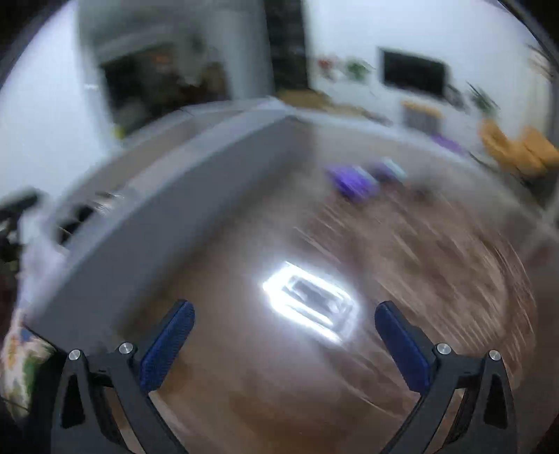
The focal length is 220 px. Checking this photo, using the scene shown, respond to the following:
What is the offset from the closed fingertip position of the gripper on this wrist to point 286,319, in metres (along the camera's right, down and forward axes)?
(0.002, 0.035, 0.057)

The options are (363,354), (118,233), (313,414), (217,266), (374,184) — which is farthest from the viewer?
(374,184)

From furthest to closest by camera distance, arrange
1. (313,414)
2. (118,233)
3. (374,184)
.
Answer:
(374,184) → (118,233) → (313,414)

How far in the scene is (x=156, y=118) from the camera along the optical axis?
11.582ft

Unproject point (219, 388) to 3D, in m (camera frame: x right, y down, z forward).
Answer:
(-0.053, 0.125, 0.145)

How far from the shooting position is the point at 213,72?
113.46 inches

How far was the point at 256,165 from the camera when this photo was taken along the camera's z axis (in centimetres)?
34.8

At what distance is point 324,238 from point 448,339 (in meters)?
0.180

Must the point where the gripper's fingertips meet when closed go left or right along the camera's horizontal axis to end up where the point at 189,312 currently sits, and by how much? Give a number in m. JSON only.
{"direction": "left", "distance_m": 0.051}

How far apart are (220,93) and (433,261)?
14.011 feet

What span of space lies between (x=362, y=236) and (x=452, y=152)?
7.595 feet

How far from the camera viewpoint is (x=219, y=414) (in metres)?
0.128

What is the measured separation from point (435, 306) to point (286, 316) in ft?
0.495

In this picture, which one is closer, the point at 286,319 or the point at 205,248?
the point at 286,319

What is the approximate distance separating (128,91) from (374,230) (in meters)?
5.215

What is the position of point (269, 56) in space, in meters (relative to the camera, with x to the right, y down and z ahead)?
(-0.217, -2.889, 2.508)

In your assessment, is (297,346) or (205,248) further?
(205,248)

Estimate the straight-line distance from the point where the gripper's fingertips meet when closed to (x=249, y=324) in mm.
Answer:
78

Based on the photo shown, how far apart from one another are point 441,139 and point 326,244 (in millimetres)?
2638

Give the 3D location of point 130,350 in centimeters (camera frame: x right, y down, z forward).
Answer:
(-5.8, 4.2, 5.9)

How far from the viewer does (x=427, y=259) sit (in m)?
0.211

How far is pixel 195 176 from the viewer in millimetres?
255

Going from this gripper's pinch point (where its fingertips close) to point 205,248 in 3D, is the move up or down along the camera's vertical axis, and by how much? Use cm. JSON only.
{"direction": "up", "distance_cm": 2.5}

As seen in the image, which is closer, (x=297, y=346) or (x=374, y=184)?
(x=297, y=346)

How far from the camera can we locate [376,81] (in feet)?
6.698

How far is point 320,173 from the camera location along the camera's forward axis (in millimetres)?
353

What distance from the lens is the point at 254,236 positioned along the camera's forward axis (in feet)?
0.865
